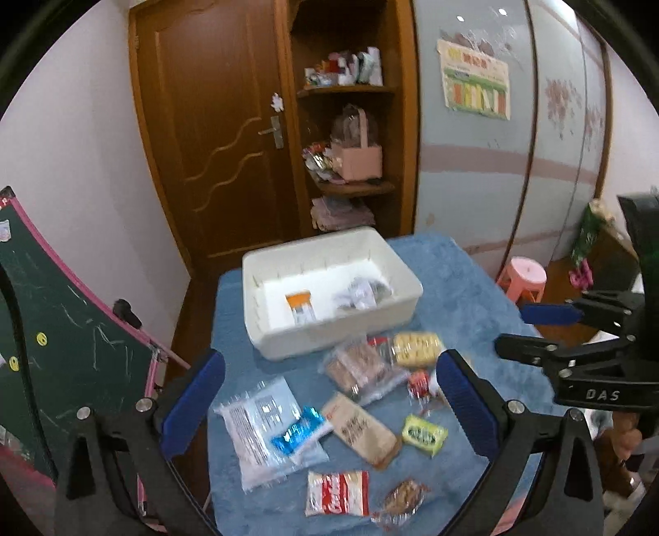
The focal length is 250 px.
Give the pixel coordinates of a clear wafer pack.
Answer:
[358, 369]

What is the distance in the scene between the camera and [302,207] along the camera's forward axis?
4.691 feet

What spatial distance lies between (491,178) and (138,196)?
1.762 meters

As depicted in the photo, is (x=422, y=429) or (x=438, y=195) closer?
(x=422, y=429)

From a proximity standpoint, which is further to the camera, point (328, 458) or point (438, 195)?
point (438, 195)

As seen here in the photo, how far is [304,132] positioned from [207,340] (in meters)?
1.250

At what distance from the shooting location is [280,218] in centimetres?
147.5

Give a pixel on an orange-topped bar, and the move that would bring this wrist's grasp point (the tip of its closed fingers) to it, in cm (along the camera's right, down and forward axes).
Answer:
(300, 307), offset (-5.8, 2.6, 40.9)

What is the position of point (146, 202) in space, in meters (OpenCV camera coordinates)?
(-1.021, -0.430, 1.119)

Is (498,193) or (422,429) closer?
(422,429)

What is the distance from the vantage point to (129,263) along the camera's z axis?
0.928 meters

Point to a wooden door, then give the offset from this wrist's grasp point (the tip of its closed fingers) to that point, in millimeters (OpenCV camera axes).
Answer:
(222, 136), offset (-550, -779, 970)

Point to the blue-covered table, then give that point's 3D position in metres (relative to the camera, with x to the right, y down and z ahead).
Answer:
[465, 300], at (0.306, 0.048, 0.506)

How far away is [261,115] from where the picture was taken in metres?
1.084

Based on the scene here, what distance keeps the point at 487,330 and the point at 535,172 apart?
1191 mm

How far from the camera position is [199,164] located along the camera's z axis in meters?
1.152

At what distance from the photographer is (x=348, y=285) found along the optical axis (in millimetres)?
580

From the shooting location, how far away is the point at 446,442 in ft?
0.949

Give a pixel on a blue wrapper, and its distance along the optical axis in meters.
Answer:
[298,432], 0.326 meters

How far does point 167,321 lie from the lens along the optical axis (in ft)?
3.967

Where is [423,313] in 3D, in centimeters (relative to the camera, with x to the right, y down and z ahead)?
(19.7, 7.2, 49.5)

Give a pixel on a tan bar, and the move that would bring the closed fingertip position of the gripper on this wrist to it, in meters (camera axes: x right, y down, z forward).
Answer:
(363,429), offset (0.050, 0.177, 0.182)

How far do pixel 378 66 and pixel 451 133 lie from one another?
0.376m
